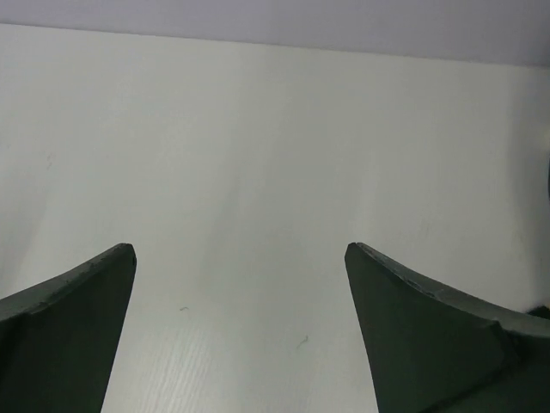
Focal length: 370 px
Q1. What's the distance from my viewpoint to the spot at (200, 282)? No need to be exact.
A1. 423 mm

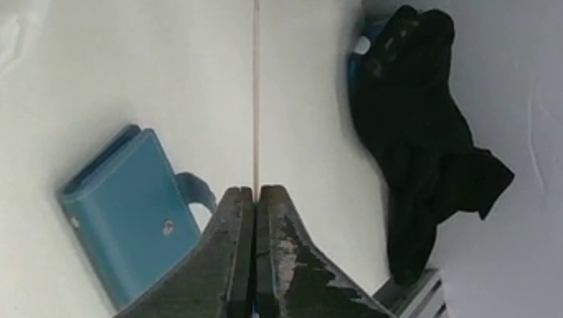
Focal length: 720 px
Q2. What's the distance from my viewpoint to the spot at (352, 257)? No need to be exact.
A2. 651 mm

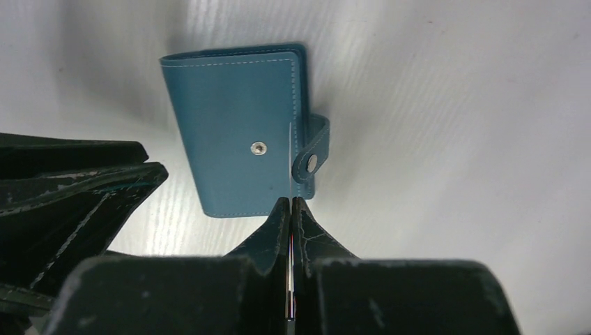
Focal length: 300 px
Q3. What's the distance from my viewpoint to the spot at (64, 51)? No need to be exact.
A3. 169 mm

